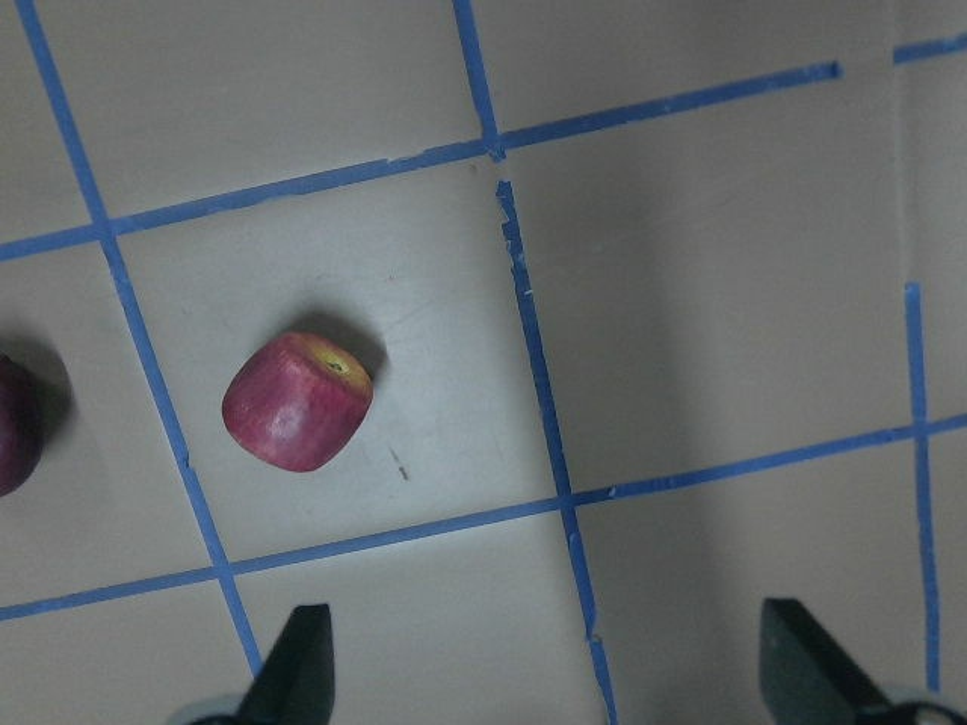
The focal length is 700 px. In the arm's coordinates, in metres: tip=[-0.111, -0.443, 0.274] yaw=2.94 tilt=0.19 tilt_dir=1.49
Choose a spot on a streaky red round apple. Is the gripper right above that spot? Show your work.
Streaky red round apple: pixel (296, 401)
Where the gripper would land: (497, 324)
Gap right in the picture ≈ -0.115 m
Gap up in the picture ≈ -0.032 m
Picture right, in the arm's axes = (cos(yaw), sin(yaw)) = (cos(2.94), sin(2.94)) = (-0.980, 0.200)
Picture up, in the arm's axes = (-sin(yaw), cos(yaw)) = (-0.200, -0.980)
Move = gap right * picture right + gap up * picture up = -0.115 * (-0.980, 0.200) + (-0.032) * (-0.200, -0.980) = (0.119, 0.008) m
New position = tip + move = (-0.111, -0.443) + (0.119, 0.008) = (0.008, -0.435) m
Distance to move = sqrt(0.119^2 + 0.008^2) = 0.119 m
Lined up (within 0.02 m)? 0.119 >= 0.02, so no
